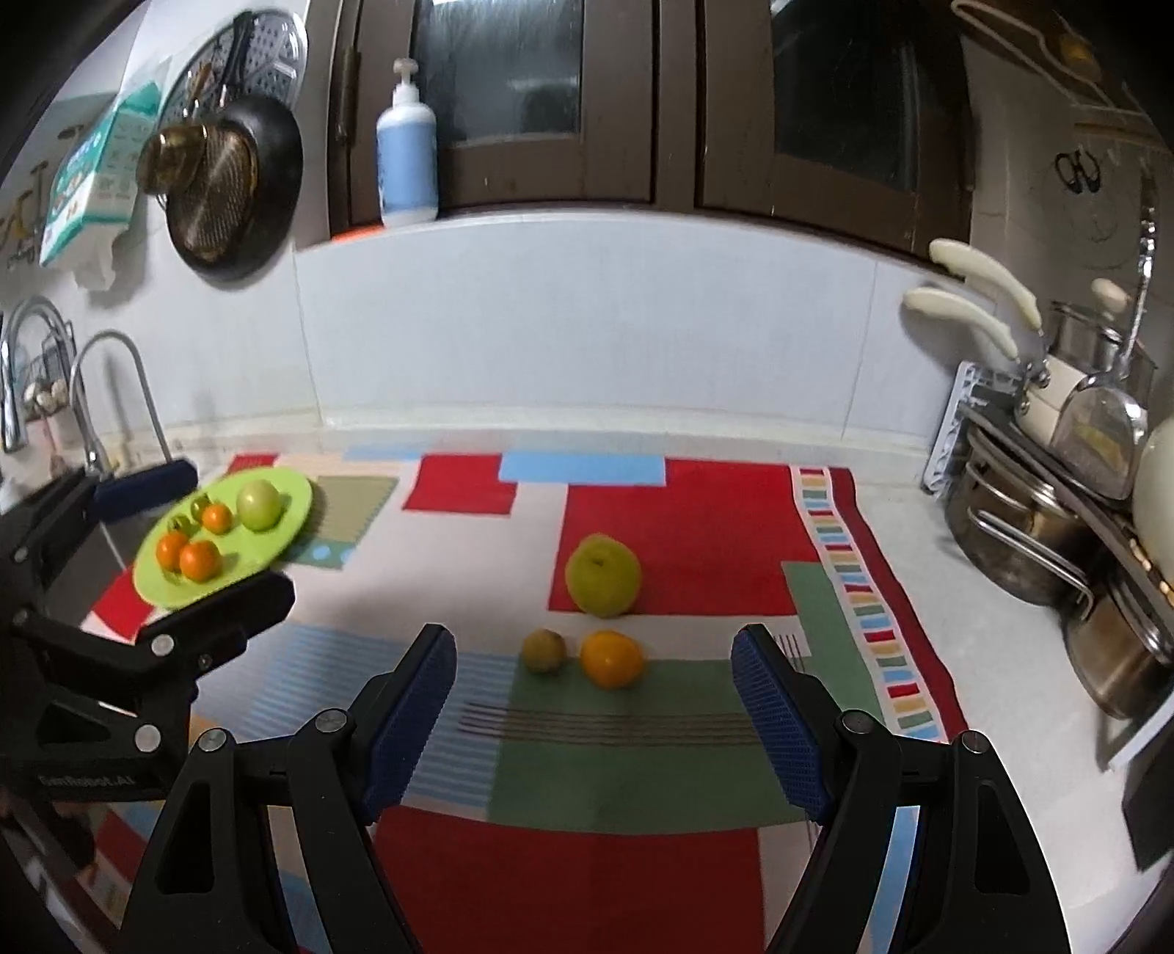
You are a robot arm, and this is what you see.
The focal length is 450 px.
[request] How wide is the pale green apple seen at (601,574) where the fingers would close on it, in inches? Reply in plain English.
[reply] Looks like 1.9 in.
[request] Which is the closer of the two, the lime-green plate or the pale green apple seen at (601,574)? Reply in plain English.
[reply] The pale green apple, I think.
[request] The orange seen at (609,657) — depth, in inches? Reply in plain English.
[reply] I'd say 9.4 in.
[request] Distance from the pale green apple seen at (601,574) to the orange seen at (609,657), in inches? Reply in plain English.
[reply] Approximately 2.1 in.
